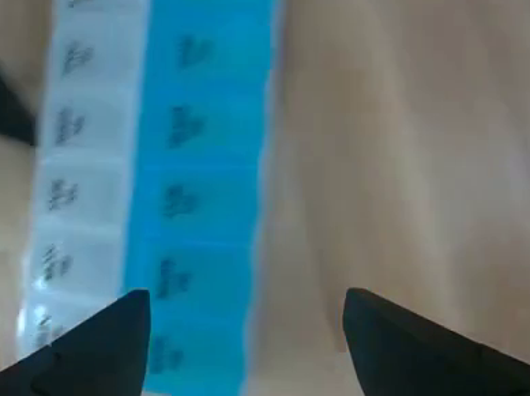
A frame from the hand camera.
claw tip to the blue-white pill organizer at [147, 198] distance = 58 mm
